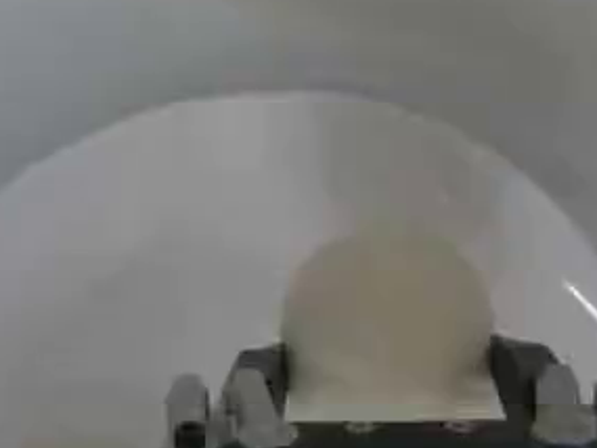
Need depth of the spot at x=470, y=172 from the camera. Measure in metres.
0.262 m
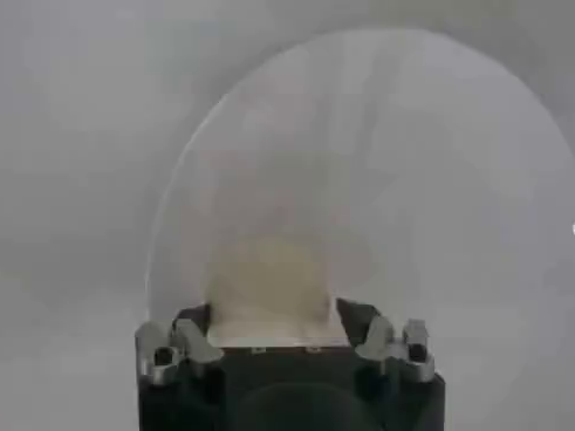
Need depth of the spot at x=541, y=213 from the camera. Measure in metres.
0.289 m
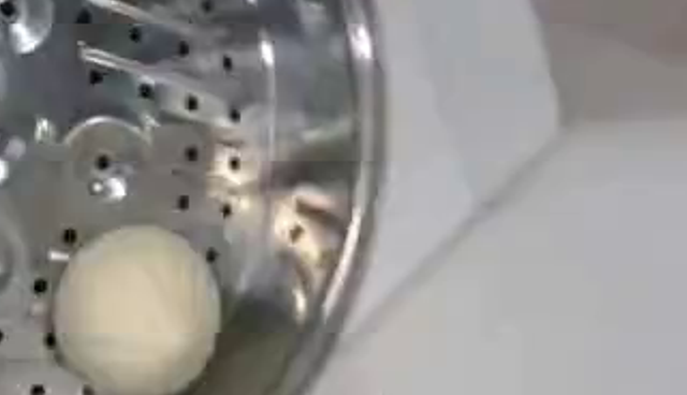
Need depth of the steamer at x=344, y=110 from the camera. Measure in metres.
0.322 m
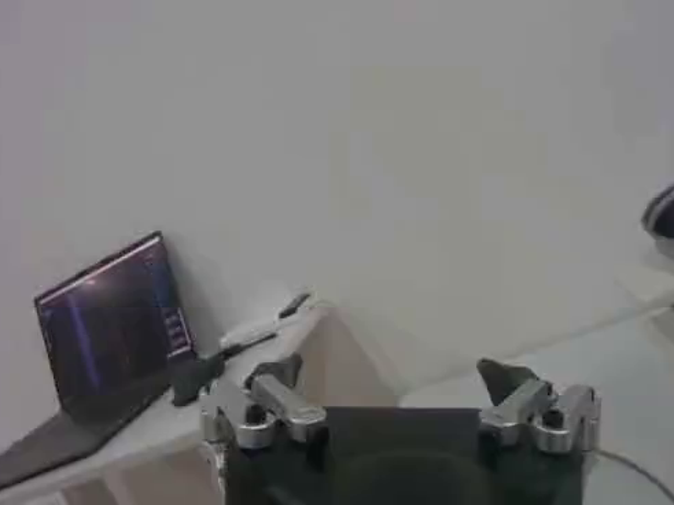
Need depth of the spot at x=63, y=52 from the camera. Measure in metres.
0.850 m
